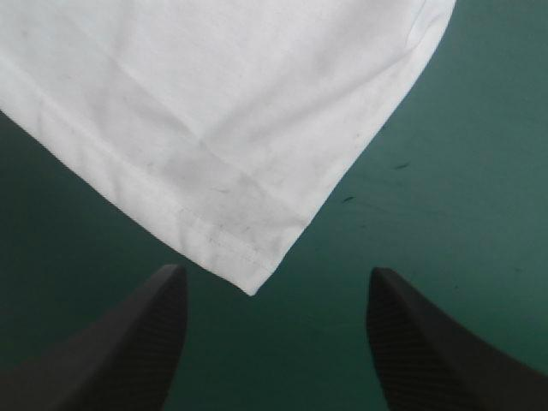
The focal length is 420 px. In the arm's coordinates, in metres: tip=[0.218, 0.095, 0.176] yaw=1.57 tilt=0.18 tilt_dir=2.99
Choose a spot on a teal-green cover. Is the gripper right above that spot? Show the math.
Teal-green cover: pixel (445, 171)
Going straight down, the gripper lands at: (270, 216)
Offset right in the picture ≈ 0.089 m
Offset up in the picture ≈ 0.024 m
Picture right, in the arm's axes = (cos(yaw), sin(yaw)) = (cos(1.57), sin(1.57)) = (0.001, 1.000)
Picture up, in the arm's axes = (-sin(yaw), cos(yaw)) = (-1.000, 0.001)
Move = offset right × picture right + offset up × picture up = 0.089 × (0.001, 1.000) + 0.024 × (-1.000, 0.001) = (-0.024, 0.089) m
Goal = tip + move = (0.218, 0.095) + (-0.024, 0.089) = (0.194, 0.184) m
Distance to move = √((-0.024)² + 0.089²) = 0.092 m
Lined up (within 0.02 m)? 0.092 ≥ 0.02, so no
